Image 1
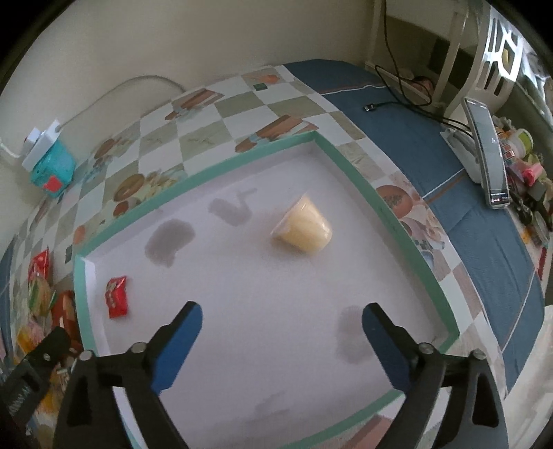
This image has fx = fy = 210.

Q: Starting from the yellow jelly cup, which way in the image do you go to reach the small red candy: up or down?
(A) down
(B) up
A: A
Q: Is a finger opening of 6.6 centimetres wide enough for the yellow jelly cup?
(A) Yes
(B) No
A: A
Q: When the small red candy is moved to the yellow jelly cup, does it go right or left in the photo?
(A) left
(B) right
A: B
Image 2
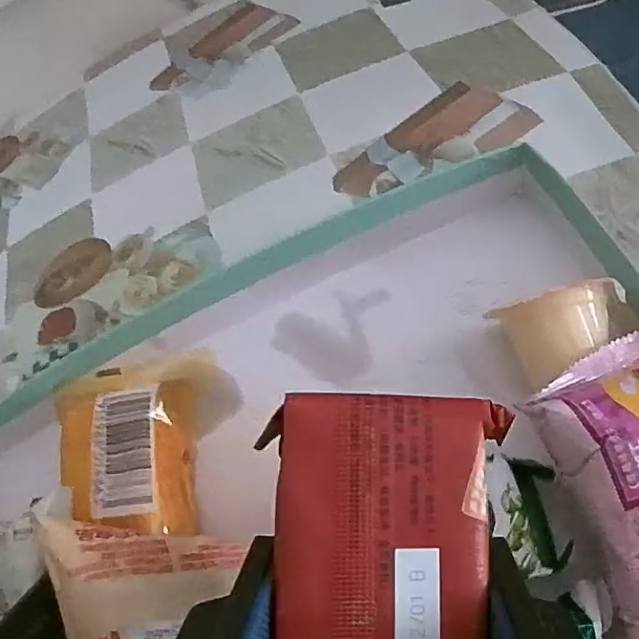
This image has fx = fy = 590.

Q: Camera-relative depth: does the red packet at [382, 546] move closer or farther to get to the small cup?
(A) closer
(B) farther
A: B
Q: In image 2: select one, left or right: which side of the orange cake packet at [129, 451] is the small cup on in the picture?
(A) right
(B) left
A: A
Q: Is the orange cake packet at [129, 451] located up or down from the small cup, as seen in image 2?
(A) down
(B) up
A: A
